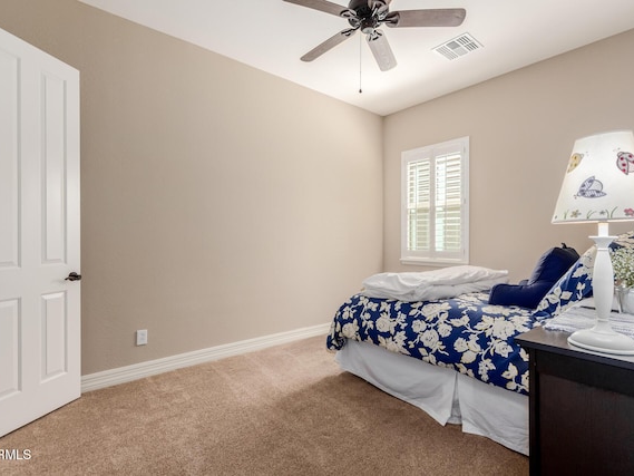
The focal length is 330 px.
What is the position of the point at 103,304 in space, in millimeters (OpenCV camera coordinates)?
(-1634, 510, 2504)

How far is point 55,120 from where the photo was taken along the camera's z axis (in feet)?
7.01

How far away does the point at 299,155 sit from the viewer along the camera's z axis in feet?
12.3

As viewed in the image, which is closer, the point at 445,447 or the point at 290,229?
the point at 445,447

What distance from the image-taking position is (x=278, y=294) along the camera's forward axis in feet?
11.8

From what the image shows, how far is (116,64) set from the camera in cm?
257

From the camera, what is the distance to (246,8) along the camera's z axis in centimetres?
248

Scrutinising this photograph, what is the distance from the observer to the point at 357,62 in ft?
10.7

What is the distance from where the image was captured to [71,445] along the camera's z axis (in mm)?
1788

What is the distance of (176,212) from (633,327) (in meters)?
2.99

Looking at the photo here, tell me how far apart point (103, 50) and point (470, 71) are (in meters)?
3.37

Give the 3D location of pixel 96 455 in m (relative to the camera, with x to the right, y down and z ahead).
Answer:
(-1.15, 1.14, 1.71)

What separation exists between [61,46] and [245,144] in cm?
154

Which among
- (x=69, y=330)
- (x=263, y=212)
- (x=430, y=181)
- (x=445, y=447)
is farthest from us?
(x=430, y=181)

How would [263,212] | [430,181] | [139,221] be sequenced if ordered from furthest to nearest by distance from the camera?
[430,181]
[263,212]
[139,221]

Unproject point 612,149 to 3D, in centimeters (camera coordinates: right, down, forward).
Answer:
(99, -30, 115)

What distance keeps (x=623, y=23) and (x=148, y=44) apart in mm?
3847

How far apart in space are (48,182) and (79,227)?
36cm

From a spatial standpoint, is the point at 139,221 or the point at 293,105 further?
the point at 293,105

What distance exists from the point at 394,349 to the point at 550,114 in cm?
274

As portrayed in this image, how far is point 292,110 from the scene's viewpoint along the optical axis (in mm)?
3691

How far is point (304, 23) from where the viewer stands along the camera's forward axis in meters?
2.66

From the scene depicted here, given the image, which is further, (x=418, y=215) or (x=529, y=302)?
(x=418, y=215)
